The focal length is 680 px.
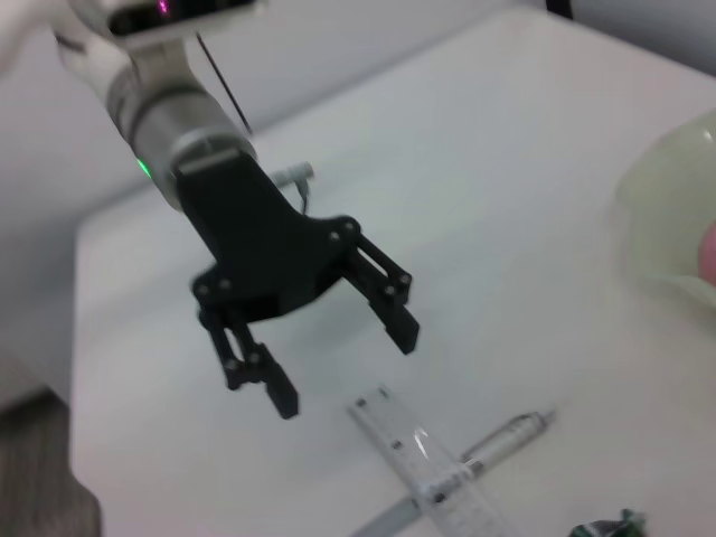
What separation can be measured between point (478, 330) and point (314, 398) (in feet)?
0.394

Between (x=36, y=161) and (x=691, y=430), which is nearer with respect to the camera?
(x=691, y=430)

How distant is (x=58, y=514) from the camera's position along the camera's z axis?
4.662 feet

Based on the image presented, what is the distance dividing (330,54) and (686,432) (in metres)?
0.604

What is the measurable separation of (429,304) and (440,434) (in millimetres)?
113

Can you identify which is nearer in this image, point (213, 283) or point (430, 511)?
point (213, 283)

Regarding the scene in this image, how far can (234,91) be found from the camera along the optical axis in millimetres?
796

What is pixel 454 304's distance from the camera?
48.3 cm

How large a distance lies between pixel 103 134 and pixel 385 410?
20.42 inches

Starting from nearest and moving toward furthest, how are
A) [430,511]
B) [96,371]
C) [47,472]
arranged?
[430,511] → [96,371] → [47,472]

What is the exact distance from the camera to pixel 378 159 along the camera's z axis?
67.5cm

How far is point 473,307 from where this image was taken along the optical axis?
47.6 centimetres

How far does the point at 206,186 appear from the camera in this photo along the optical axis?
334 millimetres

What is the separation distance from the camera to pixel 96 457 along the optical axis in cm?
48.9

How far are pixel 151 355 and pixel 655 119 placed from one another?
45.9 centimetres

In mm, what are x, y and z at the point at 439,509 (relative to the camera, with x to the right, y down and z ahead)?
(40, 130, 369)

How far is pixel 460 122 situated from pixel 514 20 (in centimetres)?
21.7

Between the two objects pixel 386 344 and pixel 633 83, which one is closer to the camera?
pixel 386 344

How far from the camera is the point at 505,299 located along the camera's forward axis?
1.546ft

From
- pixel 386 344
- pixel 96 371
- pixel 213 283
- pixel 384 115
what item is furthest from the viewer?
pixel 384 115

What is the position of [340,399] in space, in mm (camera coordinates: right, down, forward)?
(-17, 87, 452)

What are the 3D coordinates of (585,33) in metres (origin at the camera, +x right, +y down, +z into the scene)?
(0.234, -0.252, 0.727)

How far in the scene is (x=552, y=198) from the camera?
53.7 centimetres
